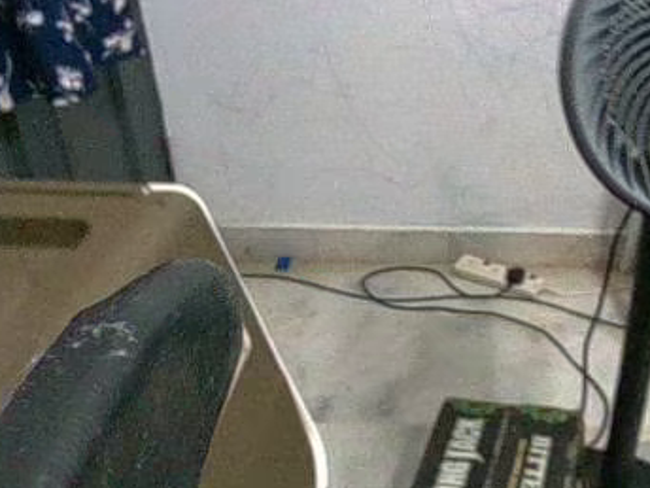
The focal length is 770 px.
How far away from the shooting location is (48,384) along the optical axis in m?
0.068

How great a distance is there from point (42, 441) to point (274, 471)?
354 millimetres

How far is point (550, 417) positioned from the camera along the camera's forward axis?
3.150ft

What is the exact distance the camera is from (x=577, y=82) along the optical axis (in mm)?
574

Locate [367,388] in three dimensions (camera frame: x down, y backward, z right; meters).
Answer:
(0.239, -1.264, 0.071)

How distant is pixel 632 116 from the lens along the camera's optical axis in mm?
587

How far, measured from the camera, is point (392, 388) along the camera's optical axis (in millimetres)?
1259

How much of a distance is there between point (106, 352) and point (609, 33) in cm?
57.1

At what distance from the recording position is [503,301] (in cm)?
142.6

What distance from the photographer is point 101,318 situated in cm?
7.8

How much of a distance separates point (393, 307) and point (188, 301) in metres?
1.366

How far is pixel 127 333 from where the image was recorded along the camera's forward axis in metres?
0.074

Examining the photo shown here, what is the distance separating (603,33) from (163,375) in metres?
0.563

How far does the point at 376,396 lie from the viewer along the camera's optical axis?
1.245m

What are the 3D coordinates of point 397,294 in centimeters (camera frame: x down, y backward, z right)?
(9.6, -147.2, 14.1)

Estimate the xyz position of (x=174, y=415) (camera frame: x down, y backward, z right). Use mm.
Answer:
(18, -81, -15)

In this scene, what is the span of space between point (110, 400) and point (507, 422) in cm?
96.1

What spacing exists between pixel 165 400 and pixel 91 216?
30.6 cm
